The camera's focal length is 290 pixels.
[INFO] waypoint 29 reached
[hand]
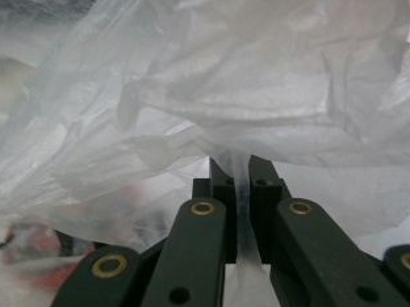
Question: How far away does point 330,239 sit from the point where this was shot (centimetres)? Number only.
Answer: 5.9

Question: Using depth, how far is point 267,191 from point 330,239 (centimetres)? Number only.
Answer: 2.3

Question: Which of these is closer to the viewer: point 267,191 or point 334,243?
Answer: point 334,243

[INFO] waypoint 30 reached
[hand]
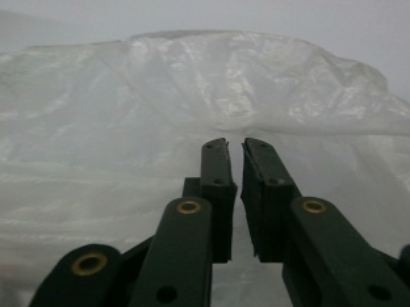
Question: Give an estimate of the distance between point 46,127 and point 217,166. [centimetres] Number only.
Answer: 14.8

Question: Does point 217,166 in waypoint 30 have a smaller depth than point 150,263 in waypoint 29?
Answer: no

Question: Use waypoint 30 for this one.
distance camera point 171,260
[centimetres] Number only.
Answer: 5.7

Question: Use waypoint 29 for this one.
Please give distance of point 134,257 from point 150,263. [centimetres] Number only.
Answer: 0.6

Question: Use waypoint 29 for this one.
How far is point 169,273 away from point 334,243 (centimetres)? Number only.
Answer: 3.4

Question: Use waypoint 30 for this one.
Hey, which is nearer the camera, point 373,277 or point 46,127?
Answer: point 373,277

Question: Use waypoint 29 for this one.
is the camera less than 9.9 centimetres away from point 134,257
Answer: yes

